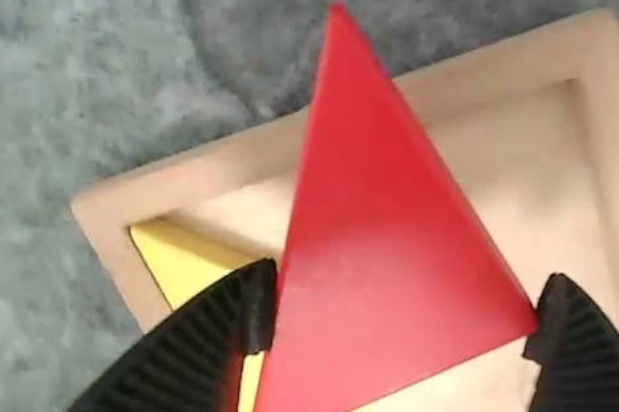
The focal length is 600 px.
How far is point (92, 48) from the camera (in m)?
0.133
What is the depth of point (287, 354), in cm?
11.4
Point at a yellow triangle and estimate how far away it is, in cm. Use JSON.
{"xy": [185, 263], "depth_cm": 14.2}
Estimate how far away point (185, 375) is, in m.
0.092
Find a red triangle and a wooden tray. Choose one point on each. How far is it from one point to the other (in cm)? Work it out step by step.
Red triangle: pixel (397, 287), depth ≈ 10.6 cm
Wooden tray: pixel (530, 114), depth ≈ 12.8 cm
Gap across the image ≈ 4.5 cm
Depth gap = 12.8 − 10.6 = 2.2 cm
Straight-line distance = √(gap across the image² + depth gap²) = √(4.5² + 2.2²) = 5.0 cm
